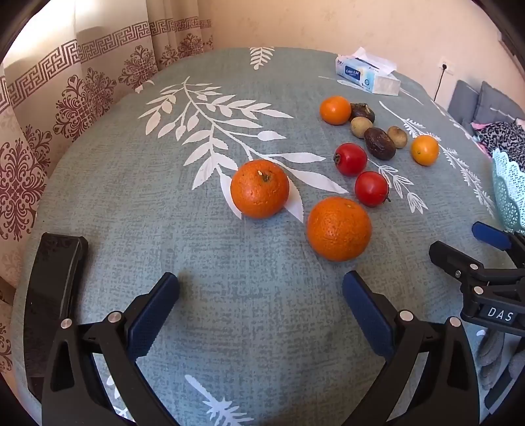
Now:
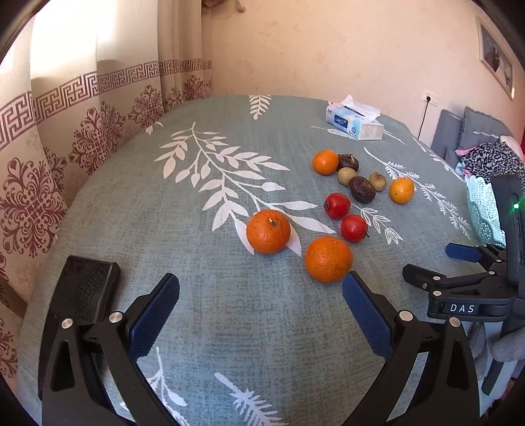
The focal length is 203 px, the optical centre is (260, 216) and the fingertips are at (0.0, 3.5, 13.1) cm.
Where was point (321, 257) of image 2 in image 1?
[330, 227]
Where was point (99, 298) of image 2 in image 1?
[67, 279]
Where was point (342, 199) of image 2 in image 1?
[357, 151]
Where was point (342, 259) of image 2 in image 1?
[358, 232]
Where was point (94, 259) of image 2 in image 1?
[66, 235]
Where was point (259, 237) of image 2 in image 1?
[245, 196]
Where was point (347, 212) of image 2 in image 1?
[363, 168]
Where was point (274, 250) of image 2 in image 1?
[266, 213]
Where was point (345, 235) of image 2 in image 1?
[361, 197]
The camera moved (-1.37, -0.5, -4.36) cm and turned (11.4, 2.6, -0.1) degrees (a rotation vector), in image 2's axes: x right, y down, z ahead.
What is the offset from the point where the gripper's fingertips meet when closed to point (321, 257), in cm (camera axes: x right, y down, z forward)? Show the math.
Same point in image 1: (330, 227)
Lens distortion: too large to triangulate
Depth by eye ≈ 14.3 cm
Right of the camera ≈ 4.6 cm
Down from the camera ≈ 3.1 cm
From the fingertips = (right, down, depth) - fingertips = (4.6, 3.1, 14.3) - (0.0, 3.5, 13.1) = (4.6, -0.4, 1.2) cm
Between the fingers? maybe
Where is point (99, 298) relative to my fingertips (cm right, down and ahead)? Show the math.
Same point in image 1: (67, 279)
Lens distortion: too large to triangulate
Depth by eye ≈ 11.5 cm
Right of the camera ≈ -13.0 cm
Down from the camera ≈ 6.7 cm
From the fingertips = (right, down, depth) - fingertips = (-13.0, 6.7, 11.5) - (0.0, 3.5, 13.1) = (-13.0, 3.2, -1.6) cm
Between the fingers? no
